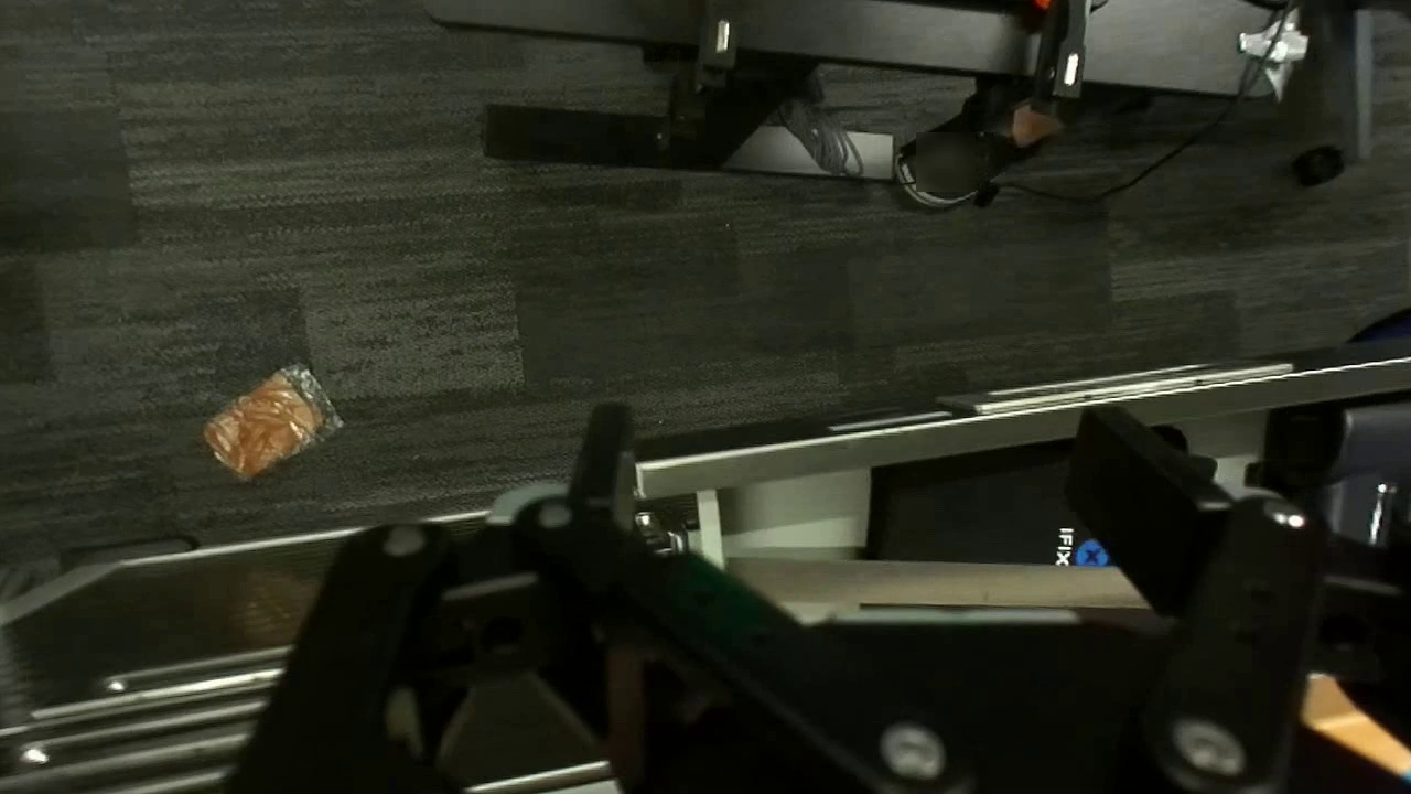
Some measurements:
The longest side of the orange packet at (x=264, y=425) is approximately 19 centimetres.
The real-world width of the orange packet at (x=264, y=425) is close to 12 centimetres.
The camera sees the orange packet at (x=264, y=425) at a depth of 126 centimetres.
